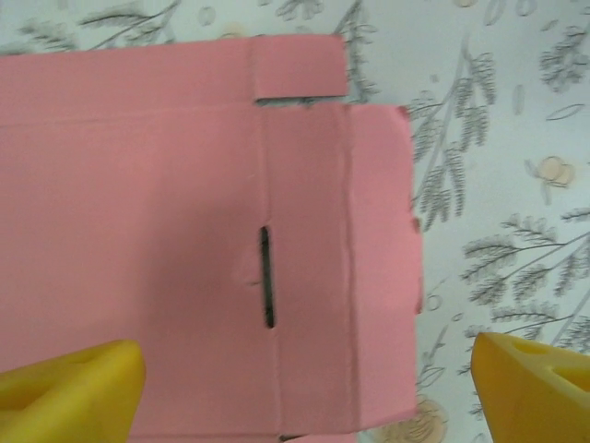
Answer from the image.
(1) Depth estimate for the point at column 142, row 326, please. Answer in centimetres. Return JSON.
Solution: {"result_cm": 14.3}
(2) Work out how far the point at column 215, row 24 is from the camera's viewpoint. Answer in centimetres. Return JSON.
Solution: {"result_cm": 13.5}
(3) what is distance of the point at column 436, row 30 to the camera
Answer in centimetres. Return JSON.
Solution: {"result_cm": 13.3}
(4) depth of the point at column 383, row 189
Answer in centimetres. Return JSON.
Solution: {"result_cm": 13.6}
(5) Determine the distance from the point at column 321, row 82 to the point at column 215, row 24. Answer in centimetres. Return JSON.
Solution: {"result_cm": 4.6}
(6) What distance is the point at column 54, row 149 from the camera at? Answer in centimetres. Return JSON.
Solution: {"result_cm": 14.0}
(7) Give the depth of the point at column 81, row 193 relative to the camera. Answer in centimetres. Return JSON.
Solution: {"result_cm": 14.1}
